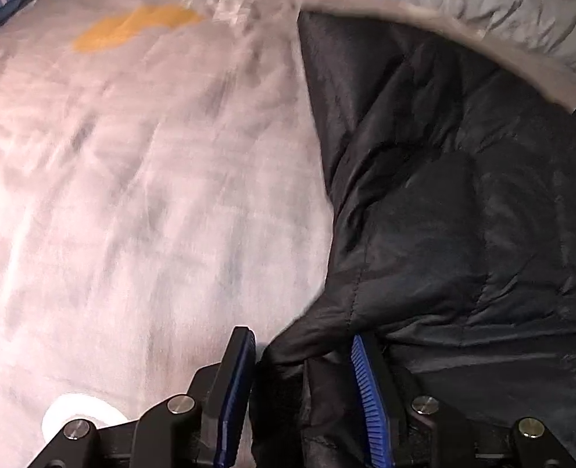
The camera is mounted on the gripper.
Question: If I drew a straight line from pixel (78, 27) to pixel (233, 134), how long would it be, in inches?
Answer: 11.5

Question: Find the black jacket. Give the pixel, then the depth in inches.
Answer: (506, 214), 5.5 inches

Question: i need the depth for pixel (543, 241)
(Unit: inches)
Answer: 5.4

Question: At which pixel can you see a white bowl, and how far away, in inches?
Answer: White bowl not found

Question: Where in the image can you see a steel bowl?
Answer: Not in the image

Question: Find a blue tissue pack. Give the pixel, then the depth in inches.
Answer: Not in this picture

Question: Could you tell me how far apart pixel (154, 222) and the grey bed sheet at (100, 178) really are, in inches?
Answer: 1.9

